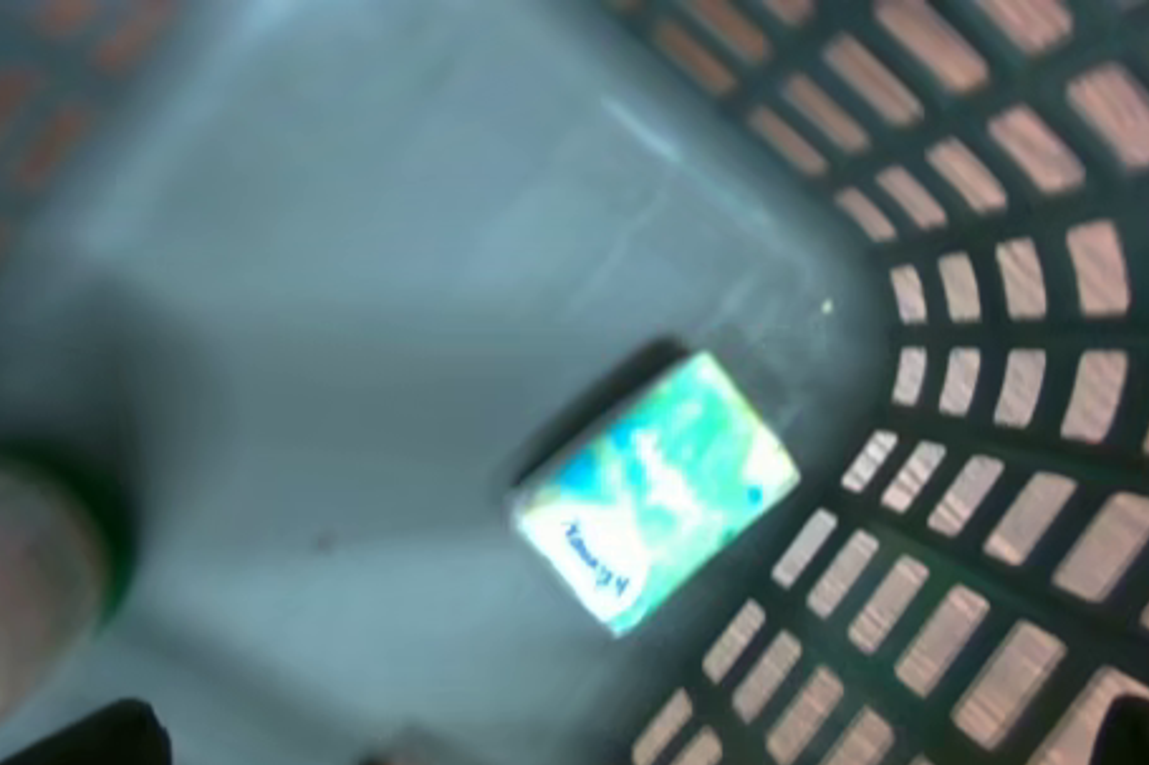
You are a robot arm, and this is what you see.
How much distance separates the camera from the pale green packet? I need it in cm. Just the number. 24.1
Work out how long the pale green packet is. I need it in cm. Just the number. 7.5
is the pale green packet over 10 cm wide no
